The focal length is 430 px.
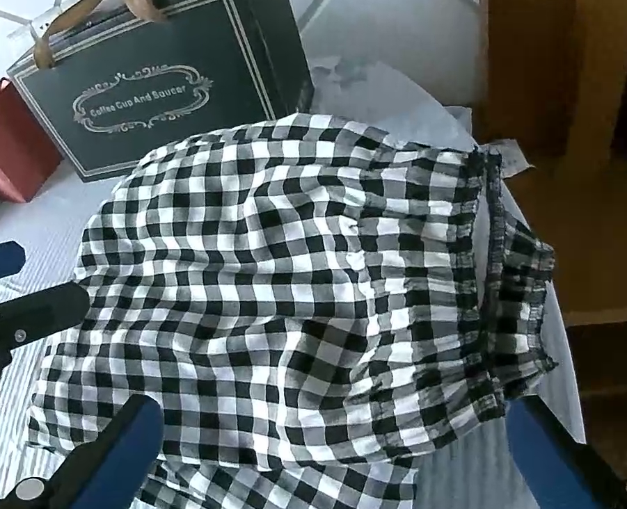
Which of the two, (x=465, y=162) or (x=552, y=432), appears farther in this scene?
(x=465, y=162)

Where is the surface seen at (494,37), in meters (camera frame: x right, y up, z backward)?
(0.241, 0.297, -0.500)

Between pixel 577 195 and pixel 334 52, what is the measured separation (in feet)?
1.431

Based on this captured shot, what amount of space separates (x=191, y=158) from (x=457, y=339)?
18.0 centimetres

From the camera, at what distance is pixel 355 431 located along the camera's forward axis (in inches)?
6.32

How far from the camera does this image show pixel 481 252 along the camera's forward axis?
0.541 feet

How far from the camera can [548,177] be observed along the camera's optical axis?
562 mm

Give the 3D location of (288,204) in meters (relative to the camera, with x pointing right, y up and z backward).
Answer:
(-0.012, 0.025, -0.212)

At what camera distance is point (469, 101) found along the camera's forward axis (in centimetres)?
69.5

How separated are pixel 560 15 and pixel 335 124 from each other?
1.526 ft

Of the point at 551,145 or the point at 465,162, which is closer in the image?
the point at 465,162

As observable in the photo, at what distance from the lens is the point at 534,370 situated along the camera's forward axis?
15.2 cm

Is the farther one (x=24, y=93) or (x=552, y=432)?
(x=24, y=93)

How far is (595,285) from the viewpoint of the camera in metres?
0.447

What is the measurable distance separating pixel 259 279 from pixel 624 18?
1.778 ft

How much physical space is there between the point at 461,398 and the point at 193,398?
129 millimetres

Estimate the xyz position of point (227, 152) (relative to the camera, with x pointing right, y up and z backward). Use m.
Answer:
(-0.048, 0.057, -0.238)

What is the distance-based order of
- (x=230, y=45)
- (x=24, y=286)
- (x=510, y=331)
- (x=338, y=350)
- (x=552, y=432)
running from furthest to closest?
(x=24, y=286), (x=230, y=45), (x=338, y=350), (x=510, y=331), (x=552, y=432)

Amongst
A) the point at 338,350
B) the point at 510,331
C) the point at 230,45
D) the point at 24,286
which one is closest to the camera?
the point at 510,331

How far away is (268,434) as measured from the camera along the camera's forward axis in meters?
0.186

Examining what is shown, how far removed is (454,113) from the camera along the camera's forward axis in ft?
1.965

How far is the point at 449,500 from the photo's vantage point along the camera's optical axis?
194mm

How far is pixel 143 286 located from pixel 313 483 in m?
0.147
